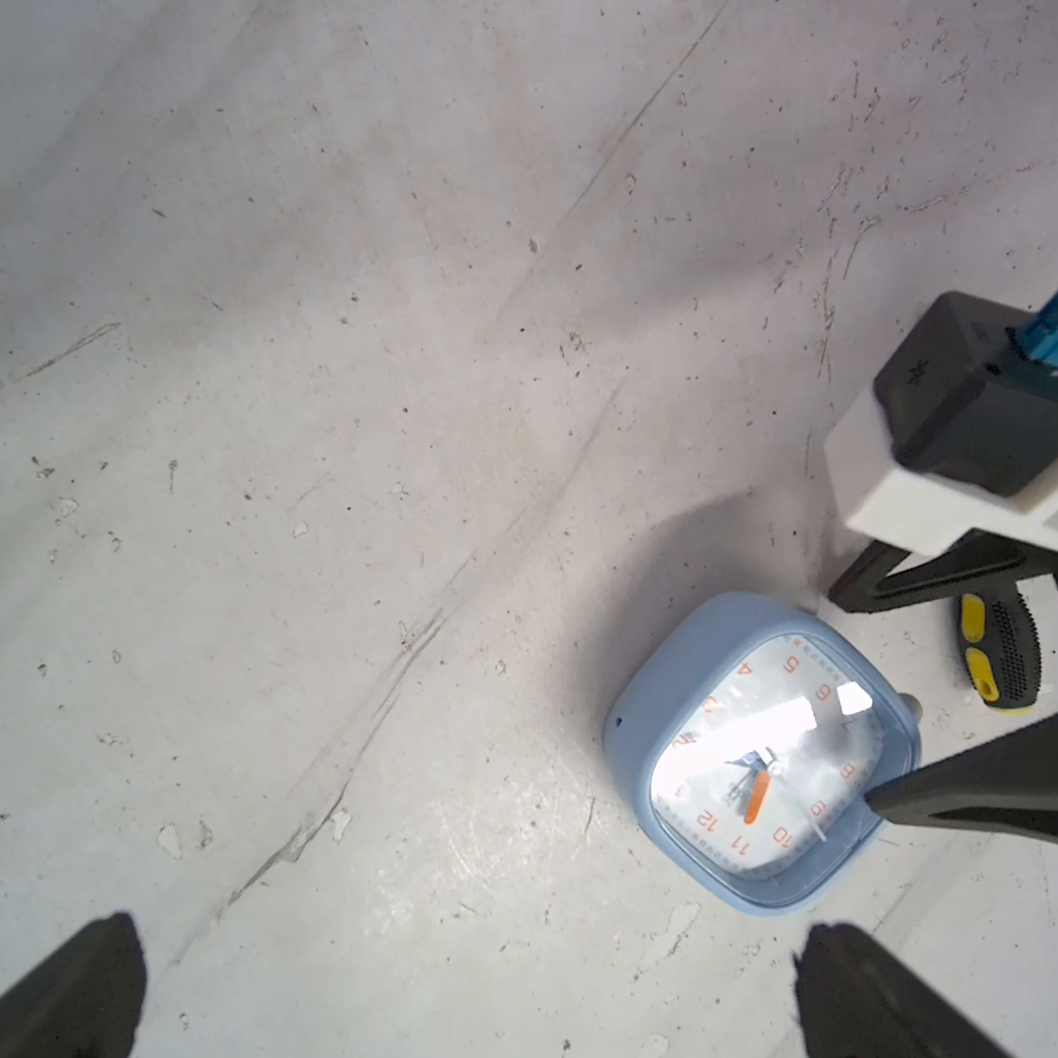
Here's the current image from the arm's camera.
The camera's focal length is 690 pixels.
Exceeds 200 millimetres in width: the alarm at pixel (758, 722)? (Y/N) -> N
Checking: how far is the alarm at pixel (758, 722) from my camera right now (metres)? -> It's 0.239 metres away.
